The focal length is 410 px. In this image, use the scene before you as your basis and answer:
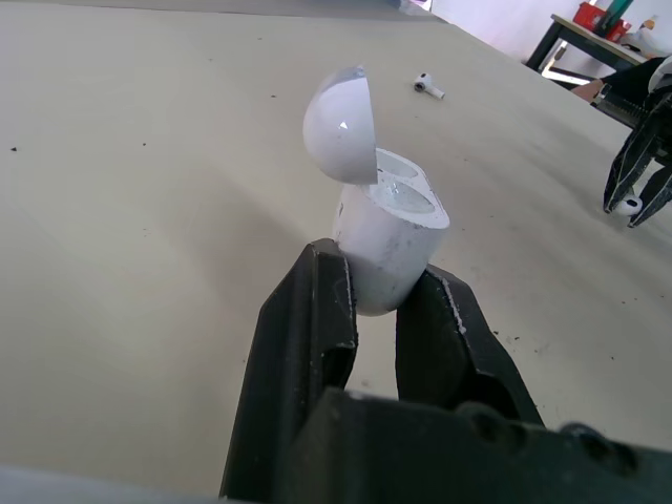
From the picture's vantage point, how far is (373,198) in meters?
0.074

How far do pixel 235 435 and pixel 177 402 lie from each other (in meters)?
0.060

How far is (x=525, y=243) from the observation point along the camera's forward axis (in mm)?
223

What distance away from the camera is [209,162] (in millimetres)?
184

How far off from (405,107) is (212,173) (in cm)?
18.4

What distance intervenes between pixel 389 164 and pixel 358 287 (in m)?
0.033

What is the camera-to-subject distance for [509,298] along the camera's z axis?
0.180 metres

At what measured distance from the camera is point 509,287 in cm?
18.7

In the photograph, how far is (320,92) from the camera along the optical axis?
72mm

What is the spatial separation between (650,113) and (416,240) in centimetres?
28.5

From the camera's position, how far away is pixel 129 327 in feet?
0.396

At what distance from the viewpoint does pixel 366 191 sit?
7.6cm

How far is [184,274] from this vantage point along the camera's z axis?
0.456 feet

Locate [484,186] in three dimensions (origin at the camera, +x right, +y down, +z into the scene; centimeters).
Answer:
(9.2, -4.1, 25.6)

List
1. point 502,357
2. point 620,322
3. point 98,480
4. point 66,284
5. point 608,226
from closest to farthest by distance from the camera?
point 502,357
point 98,480
point 66,284
point 620,322
point 608,226

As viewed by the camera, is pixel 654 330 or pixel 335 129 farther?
pixel 654 330

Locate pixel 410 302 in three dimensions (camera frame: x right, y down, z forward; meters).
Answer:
(0.015, 0.010, 0.084)

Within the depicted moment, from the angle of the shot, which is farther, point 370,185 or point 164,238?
point 164,238

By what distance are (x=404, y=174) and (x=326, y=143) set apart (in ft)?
0.105

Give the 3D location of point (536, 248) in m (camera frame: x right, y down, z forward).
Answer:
(0.109, -0.002, 0.223)

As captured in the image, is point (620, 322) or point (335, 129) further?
point (620, 322)

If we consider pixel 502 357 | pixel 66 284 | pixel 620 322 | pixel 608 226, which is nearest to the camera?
pixel 502 357
